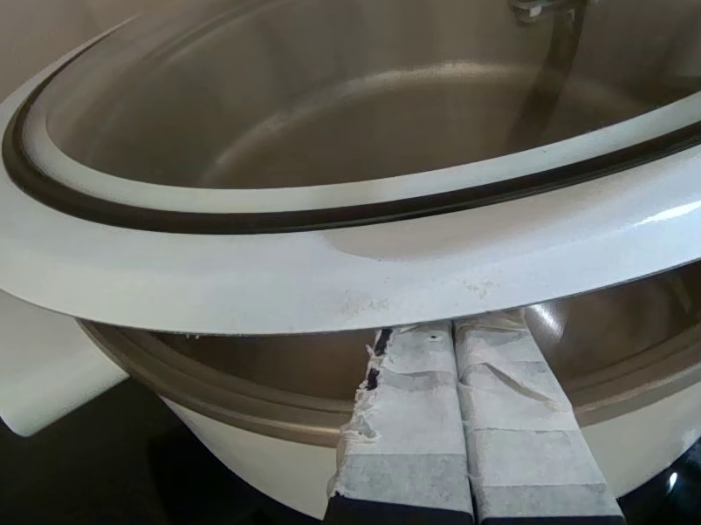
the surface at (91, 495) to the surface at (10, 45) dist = 10.3 inches
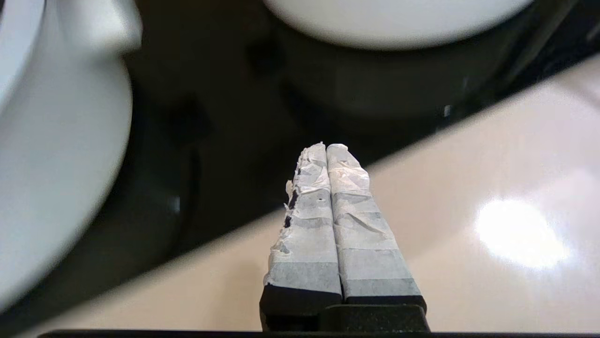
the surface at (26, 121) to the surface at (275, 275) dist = 8.3 inches
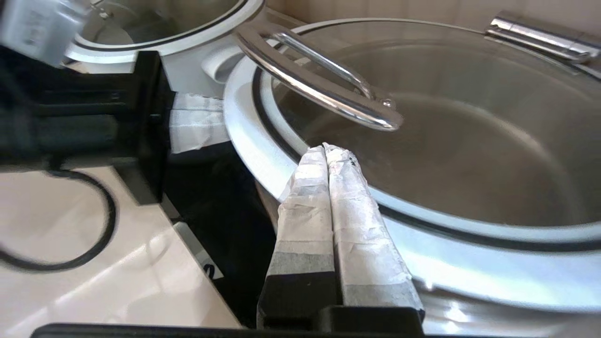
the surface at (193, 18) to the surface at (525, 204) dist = 24.4 inches
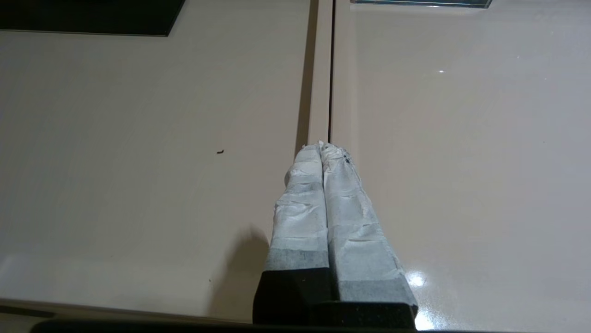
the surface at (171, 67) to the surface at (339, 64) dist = 6.8 inches
